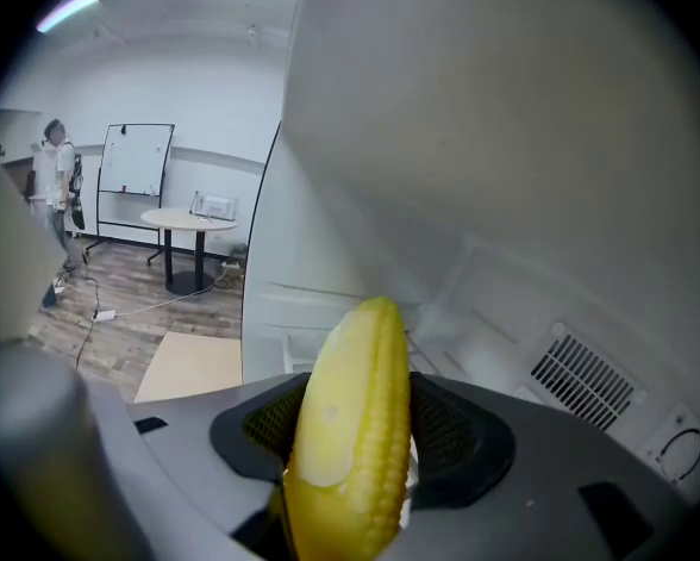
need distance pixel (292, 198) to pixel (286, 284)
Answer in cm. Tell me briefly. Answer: They're about 5.8 cm apart.
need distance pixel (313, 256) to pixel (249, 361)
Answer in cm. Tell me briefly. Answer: They're about 11.7 cm apart.
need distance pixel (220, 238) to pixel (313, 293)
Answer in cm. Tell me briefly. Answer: They're about 279.5 cm apart.
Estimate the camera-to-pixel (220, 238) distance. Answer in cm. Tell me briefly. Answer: About 220.6 cm.
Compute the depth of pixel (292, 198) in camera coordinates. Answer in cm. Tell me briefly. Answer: I'd estimate 10.1 cm.
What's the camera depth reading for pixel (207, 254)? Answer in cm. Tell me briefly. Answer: It's about 220.9 cm away.
